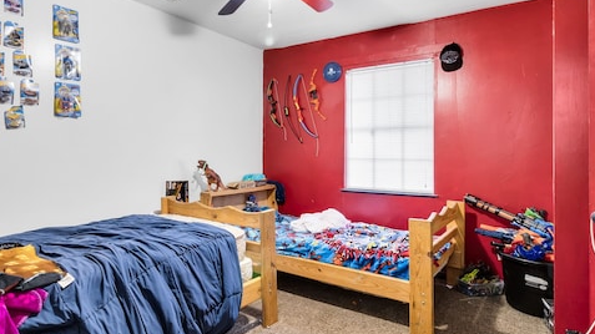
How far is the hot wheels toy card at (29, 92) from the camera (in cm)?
251.4
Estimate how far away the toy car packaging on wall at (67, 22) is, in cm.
271.1
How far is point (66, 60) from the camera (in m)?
2.730
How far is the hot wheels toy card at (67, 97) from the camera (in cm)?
271.7
